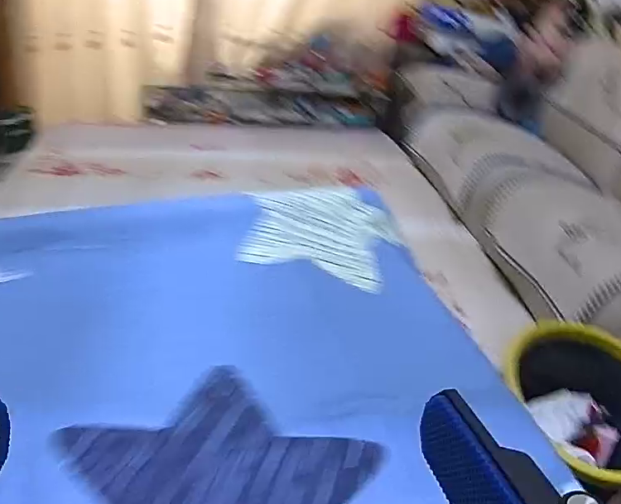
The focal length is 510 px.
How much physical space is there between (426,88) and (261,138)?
0.814m

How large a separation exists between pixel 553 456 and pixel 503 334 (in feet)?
3.326

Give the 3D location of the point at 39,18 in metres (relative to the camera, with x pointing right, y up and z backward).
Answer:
(-1.456, 1.339, -2.349)

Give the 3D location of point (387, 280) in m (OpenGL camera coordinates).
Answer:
(0.078, -0.029, -0.515)

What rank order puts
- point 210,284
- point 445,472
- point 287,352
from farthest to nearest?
1. point 210,284
2. point 287,352
3. point 445,472

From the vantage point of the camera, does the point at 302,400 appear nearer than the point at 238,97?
Yes

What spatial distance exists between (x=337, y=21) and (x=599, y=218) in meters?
1.975

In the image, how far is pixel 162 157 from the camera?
82.31 inches

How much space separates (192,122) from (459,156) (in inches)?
55.31

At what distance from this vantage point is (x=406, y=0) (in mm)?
2706

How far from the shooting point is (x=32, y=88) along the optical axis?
2.531m

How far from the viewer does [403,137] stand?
2.364 metres

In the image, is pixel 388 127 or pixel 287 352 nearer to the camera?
pixel 287 352

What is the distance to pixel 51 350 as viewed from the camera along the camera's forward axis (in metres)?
0.366

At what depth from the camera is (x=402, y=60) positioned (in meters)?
2.494

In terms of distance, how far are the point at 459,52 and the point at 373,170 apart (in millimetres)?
752

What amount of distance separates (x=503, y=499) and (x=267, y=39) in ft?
9.700

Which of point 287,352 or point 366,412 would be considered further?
point 287,352

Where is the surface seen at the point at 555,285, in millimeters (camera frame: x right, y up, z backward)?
(645, -81, -1225)

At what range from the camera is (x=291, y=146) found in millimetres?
2329

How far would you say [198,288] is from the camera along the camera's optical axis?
1.530 feet

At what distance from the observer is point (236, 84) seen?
2615 millimetres

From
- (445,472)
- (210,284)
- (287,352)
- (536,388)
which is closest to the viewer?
(445,472)
